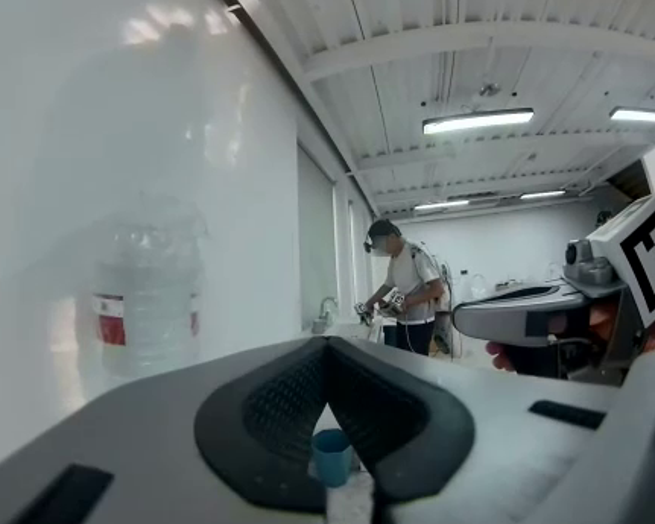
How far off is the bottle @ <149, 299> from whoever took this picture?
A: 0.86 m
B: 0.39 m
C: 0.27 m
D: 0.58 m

B: 0.39 m

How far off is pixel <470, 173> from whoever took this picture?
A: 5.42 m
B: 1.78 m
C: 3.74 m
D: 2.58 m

C: 3.74 m

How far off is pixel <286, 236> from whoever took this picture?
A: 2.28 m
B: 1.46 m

B: 1.46 m

